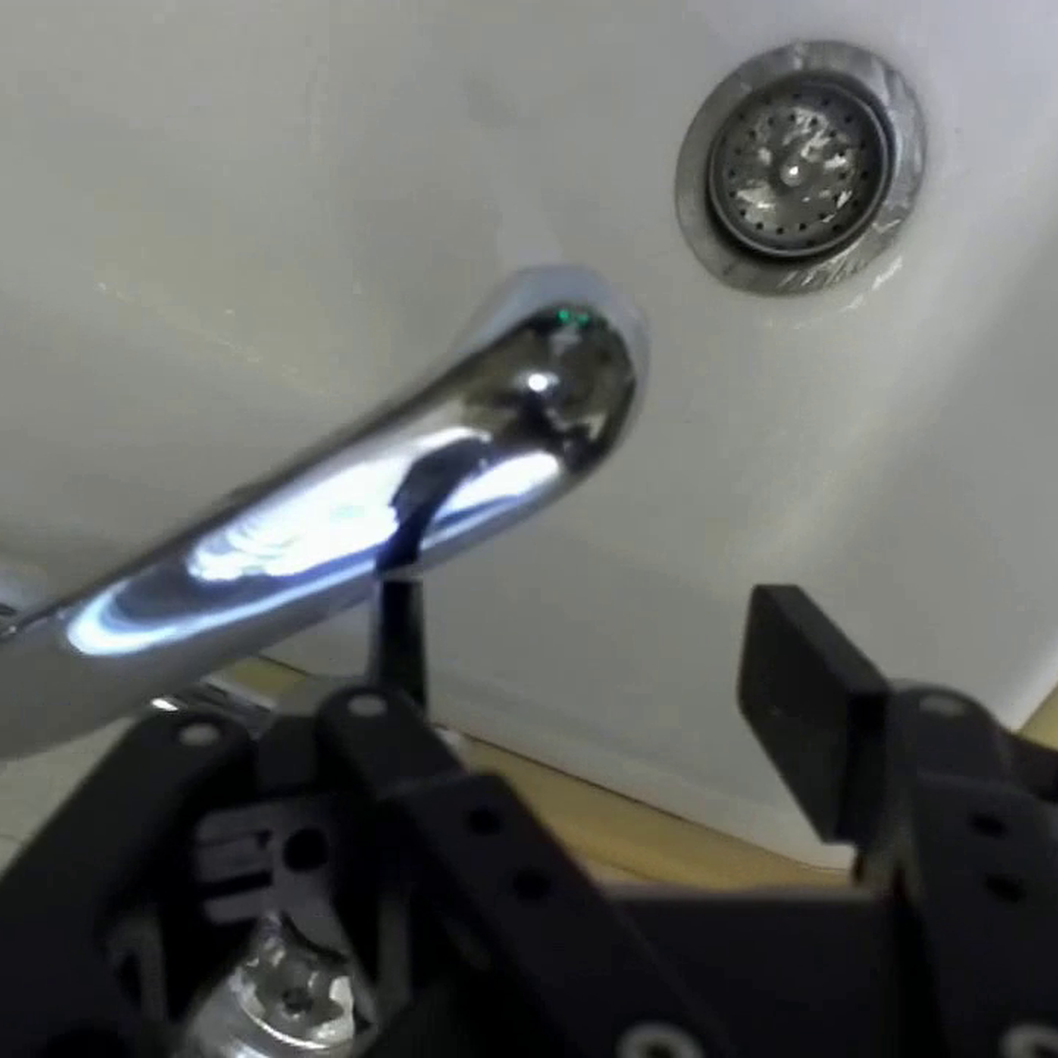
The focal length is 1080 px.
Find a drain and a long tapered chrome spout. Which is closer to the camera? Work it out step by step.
Drain: pixel (804, 144), depth ≈ 50.1 cm
Long tapered chrome spout: pixel (46, 663), depth ≈ 20.3 cm
Comparison: 20.3 < 50.1
Answer: long tapered chrome spout
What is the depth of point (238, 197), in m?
0.513
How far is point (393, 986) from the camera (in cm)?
10.4
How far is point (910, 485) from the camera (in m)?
0.532
